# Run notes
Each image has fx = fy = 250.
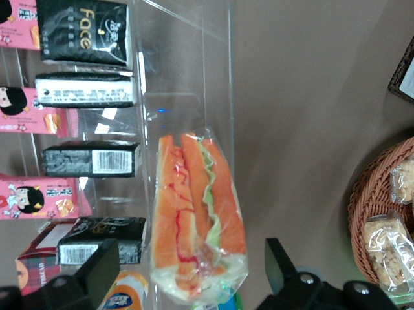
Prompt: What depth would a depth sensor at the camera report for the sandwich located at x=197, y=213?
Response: Roughly 137 mm

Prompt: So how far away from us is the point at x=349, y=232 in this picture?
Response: Roughly 429 mm

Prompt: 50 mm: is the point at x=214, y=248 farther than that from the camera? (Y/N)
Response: Y

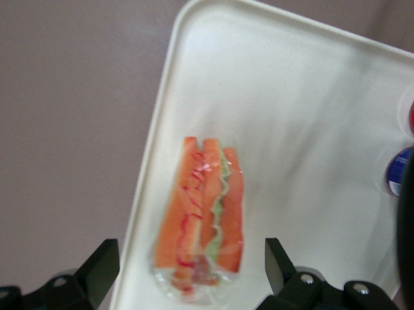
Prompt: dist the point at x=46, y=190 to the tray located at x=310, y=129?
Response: Roughly 239 mm

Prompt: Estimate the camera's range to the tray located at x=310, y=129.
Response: Roughly 212 mm

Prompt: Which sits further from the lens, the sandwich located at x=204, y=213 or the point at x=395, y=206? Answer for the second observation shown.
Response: The point at x=395, y=206

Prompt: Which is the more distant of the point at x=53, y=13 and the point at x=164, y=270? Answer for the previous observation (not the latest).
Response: The point at x=53, y=13

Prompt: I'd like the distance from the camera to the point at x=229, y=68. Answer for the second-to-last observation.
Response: Roughly 346 mm

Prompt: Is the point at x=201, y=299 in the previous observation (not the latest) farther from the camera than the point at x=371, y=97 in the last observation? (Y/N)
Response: N

